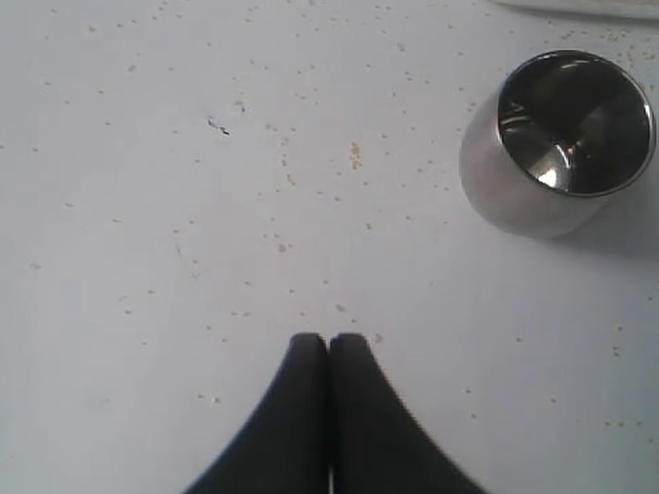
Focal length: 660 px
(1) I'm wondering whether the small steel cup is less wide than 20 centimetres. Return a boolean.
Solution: True
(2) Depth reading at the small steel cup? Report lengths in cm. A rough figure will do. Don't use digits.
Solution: Thirty-four centimetres
